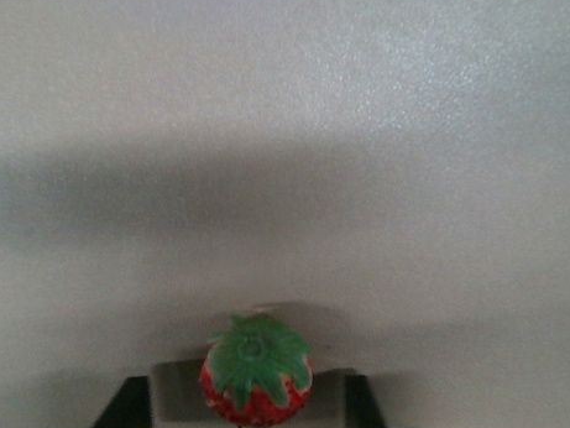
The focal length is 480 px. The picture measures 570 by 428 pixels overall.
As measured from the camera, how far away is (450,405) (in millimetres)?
154

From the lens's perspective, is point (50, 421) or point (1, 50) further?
point (50, 421)

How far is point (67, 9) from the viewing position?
13.4 centimetres

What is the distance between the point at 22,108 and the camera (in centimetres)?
13.9

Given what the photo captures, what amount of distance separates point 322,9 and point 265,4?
1.6 centimetres

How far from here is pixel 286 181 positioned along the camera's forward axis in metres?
0.142

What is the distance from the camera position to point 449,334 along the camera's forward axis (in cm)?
15.0

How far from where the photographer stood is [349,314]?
0.149 metres

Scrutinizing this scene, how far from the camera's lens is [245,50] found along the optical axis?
0.445ft

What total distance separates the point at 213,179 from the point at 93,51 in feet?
0.164

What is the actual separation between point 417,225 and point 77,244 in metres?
0.104

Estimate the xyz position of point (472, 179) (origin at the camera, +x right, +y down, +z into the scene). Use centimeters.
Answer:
(5.5, -1.0, 14.1)

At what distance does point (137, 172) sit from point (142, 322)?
0.047 m

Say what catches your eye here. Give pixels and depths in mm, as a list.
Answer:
- green leafy cap [257,379]: 131 mm

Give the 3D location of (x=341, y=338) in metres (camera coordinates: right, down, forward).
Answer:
(0.018, 0.039, 0.150)

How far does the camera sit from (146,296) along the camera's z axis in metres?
0.149
